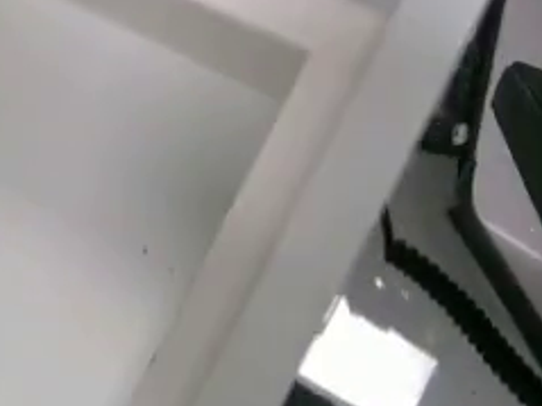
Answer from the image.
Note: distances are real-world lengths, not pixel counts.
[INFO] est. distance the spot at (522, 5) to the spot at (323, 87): 0.386 metres
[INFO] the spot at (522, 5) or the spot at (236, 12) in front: the spot at (236, 12)
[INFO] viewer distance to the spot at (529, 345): 0.476 metres
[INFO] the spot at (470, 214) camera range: 0.502 metres
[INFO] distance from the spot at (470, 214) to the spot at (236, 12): 0.329 metres
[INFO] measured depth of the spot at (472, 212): 0.499 metres
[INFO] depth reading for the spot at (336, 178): 0.188 metres
